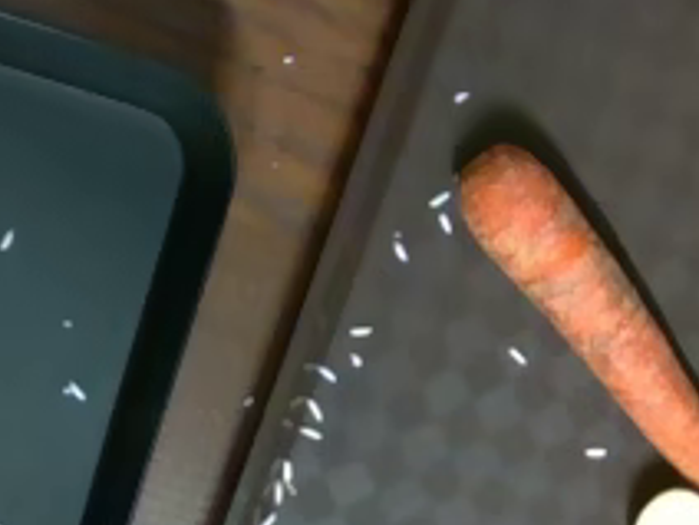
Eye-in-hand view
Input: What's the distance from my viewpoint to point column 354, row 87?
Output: about 0.313 m
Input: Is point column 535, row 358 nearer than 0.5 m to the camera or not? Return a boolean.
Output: true
